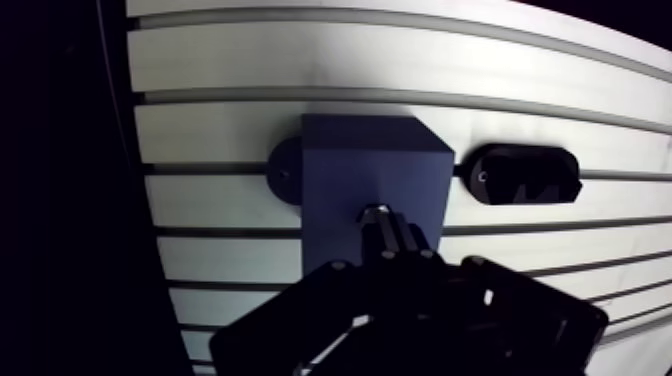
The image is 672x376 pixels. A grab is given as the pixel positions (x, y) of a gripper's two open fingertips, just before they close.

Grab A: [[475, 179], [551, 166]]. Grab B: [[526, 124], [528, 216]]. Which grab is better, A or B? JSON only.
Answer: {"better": "B", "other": "finger_hits_object"}

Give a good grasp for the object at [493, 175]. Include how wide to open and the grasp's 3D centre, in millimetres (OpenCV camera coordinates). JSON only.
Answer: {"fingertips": [[525, 210], [529, 132]], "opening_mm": 64, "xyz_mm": [153, -14, 254]}

